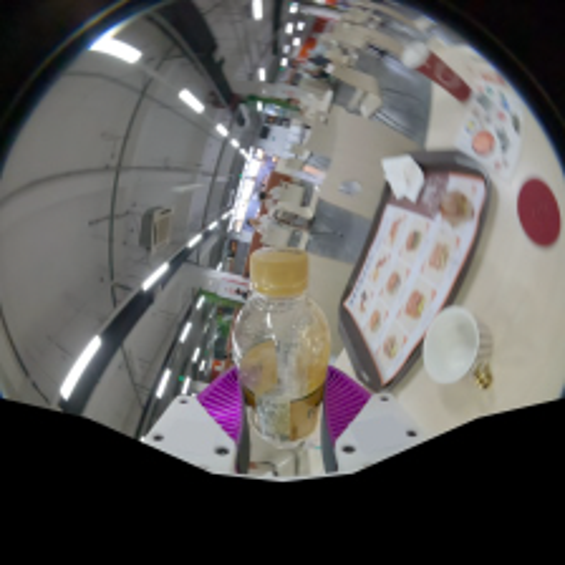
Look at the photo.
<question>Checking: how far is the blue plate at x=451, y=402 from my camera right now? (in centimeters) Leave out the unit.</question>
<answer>Not in this picture.</answer>
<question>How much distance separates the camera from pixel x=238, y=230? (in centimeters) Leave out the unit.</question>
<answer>742</answer>
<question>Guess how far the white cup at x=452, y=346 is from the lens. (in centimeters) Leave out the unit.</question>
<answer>18</answer>
